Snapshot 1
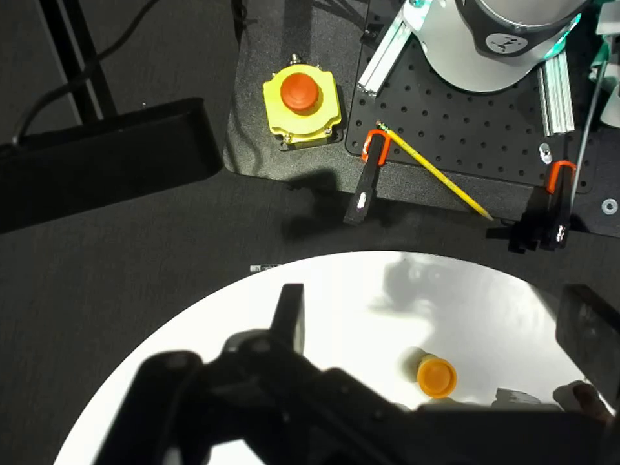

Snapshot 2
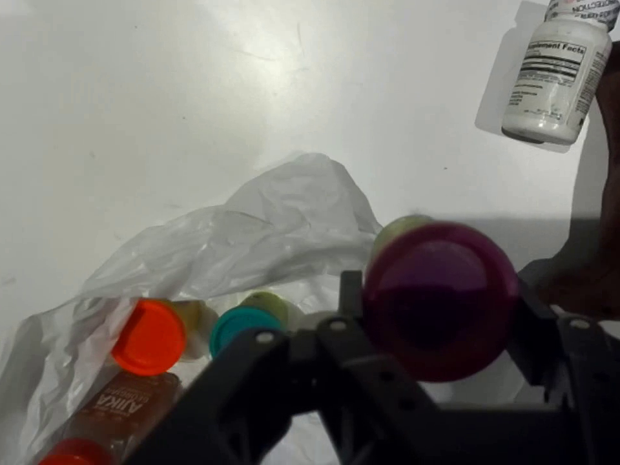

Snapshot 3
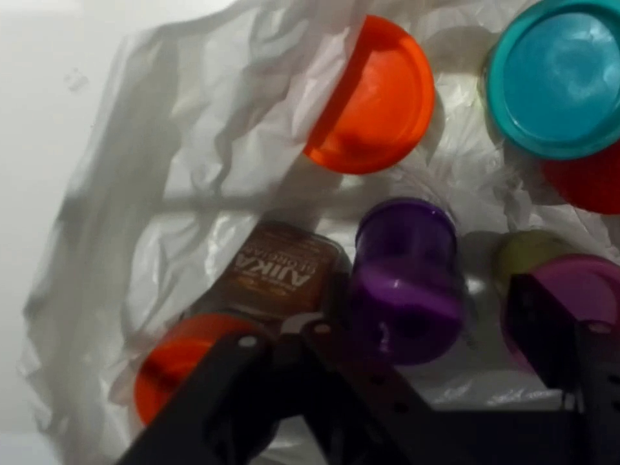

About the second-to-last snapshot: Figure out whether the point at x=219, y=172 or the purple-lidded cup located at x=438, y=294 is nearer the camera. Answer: purple-lidded cup located at x=438, y=294
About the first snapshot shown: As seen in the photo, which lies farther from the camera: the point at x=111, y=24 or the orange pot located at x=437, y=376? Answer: point at x=111, y=24
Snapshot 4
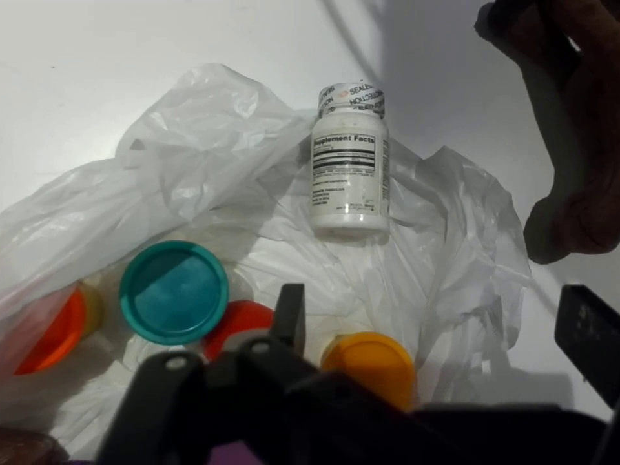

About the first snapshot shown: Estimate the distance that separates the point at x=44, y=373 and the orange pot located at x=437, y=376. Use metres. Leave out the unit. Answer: 1.42
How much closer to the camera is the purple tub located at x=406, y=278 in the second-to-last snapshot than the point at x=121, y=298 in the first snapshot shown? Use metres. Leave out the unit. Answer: 1.40
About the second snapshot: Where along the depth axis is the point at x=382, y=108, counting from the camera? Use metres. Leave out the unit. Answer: 0.32
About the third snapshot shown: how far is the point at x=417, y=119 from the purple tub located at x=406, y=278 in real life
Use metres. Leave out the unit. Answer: 0.05
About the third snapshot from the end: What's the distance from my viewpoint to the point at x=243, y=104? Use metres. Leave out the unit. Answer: 0.33
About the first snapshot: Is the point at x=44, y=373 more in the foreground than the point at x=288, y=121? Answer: No.
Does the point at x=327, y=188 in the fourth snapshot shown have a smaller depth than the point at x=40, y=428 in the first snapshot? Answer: Yes.
